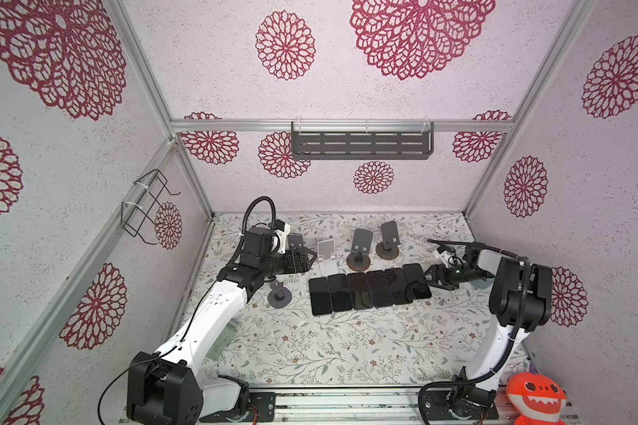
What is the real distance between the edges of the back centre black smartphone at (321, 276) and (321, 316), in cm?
15.4
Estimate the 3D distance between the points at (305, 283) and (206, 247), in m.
0.468
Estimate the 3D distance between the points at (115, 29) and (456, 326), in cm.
131.4
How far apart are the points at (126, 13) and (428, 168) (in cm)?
107.4
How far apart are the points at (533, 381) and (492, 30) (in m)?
0.964
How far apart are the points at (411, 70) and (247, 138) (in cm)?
59.3
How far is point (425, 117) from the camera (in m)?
0.941
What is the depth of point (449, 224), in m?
1.200
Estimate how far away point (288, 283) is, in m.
1.014
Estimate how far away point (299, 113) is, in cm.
92.8
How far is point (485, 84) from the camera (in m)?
0.868
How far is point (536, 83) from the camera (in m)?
0.837
